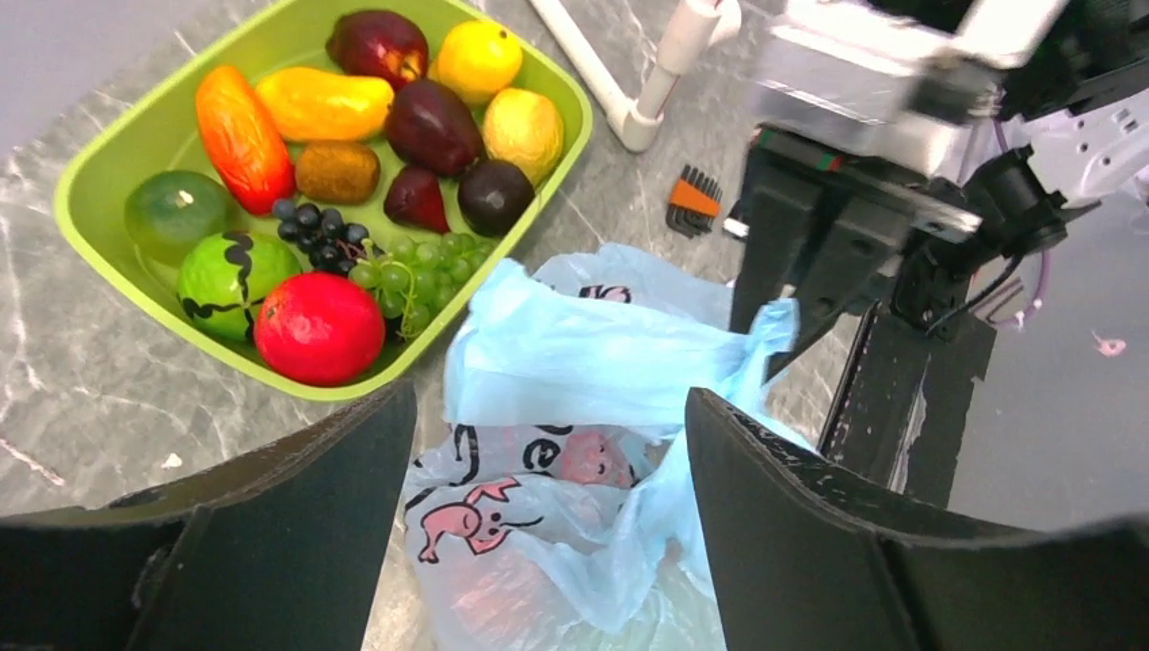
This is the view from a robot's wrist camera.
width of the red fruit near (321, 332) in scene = 7.7 centimetres
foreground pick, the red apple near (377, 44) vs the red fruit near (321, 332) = The red fruit
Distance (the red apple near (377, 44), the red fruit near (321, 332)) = 28.4 centimetres
